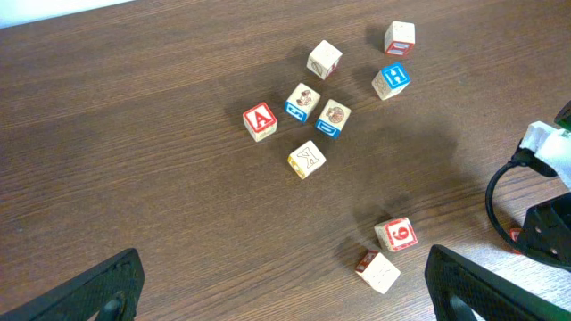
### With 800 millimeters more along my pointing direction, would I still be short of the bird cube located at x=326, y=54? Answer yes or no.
No

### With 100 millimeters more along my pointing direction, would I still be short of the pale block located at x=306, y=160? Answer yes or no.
Yes

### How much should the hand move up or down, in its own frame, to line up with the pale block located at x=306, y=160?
Down: 72 millimeters

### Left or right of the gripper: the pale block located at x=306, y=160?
Right

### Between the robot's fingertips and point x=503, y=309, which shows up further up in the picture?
The robot's fingertips

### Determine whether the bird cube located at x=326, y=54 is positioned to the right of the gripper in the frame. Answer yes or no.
Yes

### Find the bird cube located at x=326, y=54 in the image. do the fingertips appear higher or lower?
Lower

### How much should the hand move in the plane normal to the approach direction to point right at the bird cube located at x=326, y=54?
Right: 51 millimeters, then up: 32 millimeters

